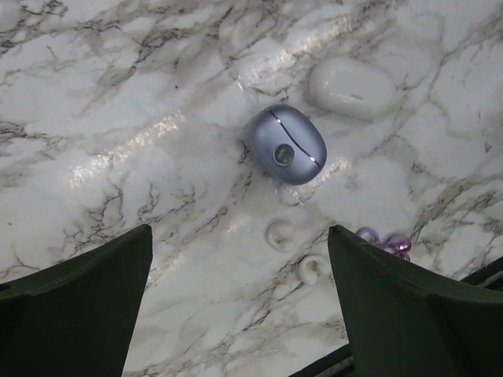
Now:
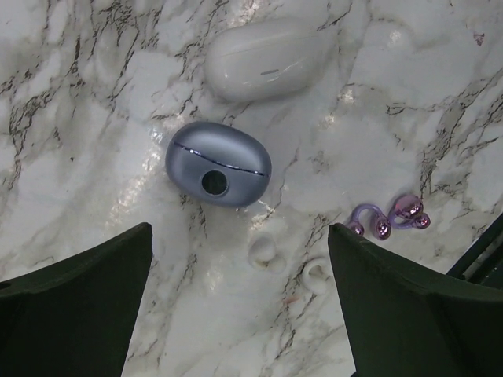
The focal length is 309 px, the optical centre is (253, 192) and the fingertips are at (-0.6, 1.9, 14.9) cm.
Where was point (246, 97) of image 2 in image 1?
[330, 106]
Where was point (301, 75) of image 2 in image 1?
[372, 111]
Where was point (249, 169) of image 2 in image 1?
[312, 156]
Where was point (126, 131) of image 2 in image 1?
[228, 87]
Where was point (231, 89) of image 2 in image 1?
[324, 94]
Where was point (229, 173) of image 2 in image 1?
[298, 152]
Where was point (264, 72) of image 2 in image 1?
[353, 95]
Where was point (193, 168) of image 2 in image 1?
[274, 135]
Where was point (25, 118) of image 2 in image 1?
[160, 39]
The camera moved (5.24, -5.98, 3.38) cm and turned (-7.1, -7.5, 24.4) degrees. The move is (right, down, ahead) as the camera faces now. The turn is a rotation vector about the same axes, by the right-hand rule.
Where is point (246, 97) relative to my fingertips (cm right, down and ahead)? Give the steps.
Same point in image 1: (330, 106)
Lens distortion: small
Without the rotation = (330, 106) rotated by (7.1, 7.5, -24.4) degrees = (323, 25)
Shift in x = 323 - 246 = 77 px
Pixels from centre = 323 - 253 = 70 px
Depth = (focal length * move right - pixels from centre * move ahead) / shift = (309 * 5.24 - 70 * 3.38) / 77 = (1619.16 - 236.6) / 77 = 1382.56 / 77 = 18.0 cm
Right of the camera = (x - centre x) * depth / focal length = (246 - 253) * 18.0 / 309 = -0.4 cm
Down from the camera = (y - centre y) * depth / focal length = (97 - 192) * 18.0 / 309 = -5.5 cm
From the fingertips = (right, down, depth) - fingertips = (-0.4, -5.5, 18.0) - (-0.6, 1.9, 14.9) = (0.2, -7.4, 3.1) cm
Is that point where the fingertips would close? no
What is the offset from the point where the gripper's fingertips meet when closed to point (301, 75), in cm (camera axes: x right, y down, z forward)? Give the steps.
Same point in image 1: (372, 111)
Lens distortion: small
Without the rotation = (372, 111) rotated by (7.1, 7.5, -24.4) degrees = (369, 7)
Shift in x = 369 - 301 = 68 px
Pixels from centre = 369 - 253 = 116 px
Depth = (focal length * move right - pixels from centre * move ahead) / shift = (309 * 5.24 - 116 * 3.38) / 68 = (1619.16 - 392.08) / 68 = 1227.08 / 68 = 18.0 cm
Right of the camera = (x - centre x) * depth / focal length = (301 - 253) * 18.0 / 309 = 2.8 cm
Down from the camera = (y - centre y) * depth / focal length = (75 - 192) * 18.0 / 309 = -6.8 cm
From the fingertips = (right, down, depth) - fingertips = (2.8, -6.8, 18.0) - (-0.6, 1.9, 14.9) = (3.4, -8.7, 3.1) cm
Is that point where the fingertips would close? no
